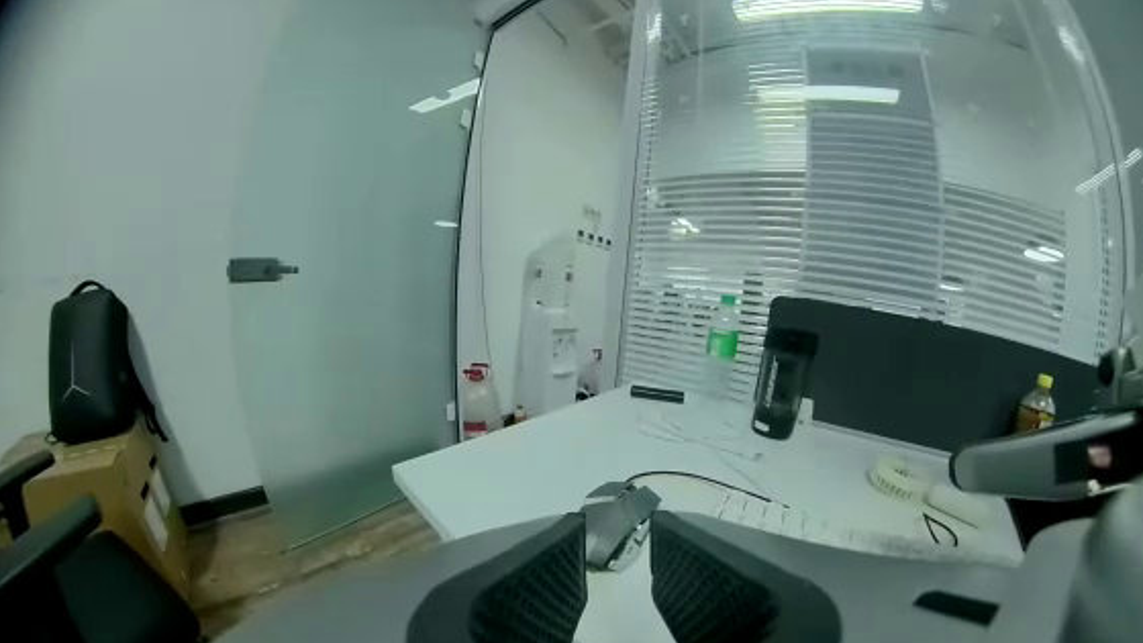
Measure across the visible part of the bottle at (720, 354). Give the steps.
Physical span ≈ 21.3 cm
Edge pixels: (716, 396), (726, 295)
Apparent span = √((726 − 716)² + (396 − 295)²) = 101 px
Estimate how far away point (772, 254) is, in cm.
62.7
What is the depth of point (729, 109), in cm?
62.2
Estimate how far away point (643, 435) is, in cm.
48.3
